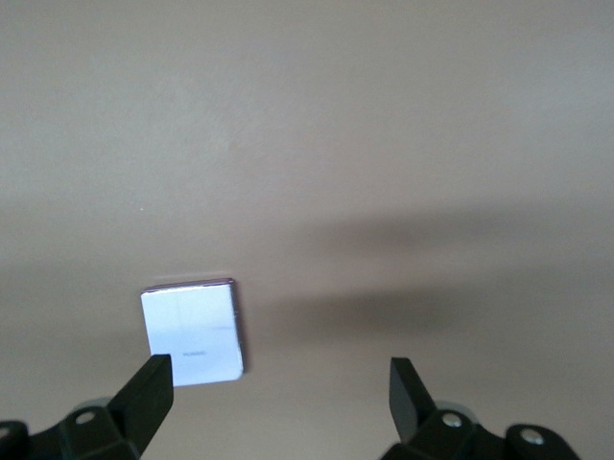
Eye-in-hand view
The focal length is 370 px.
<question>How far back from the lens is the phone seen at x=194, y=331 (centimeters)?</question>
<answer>It's roughly 30.7 cm from the lens.</answer>
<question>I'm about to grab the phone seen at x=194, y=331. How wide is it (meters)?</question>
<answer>It's about 0.078 m across.</answer>
